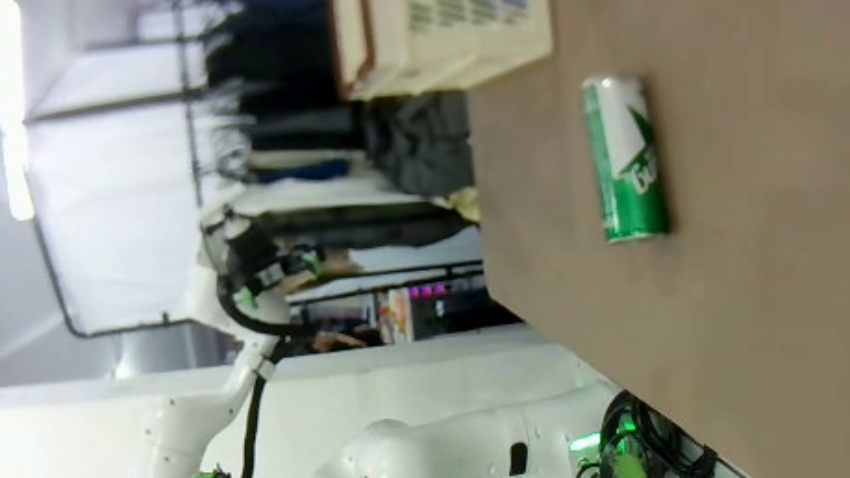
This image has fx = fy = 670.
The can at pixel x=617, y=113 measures 4.7 centimeters across.
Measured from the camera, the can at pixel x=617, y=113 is 49.2 centimeters away.
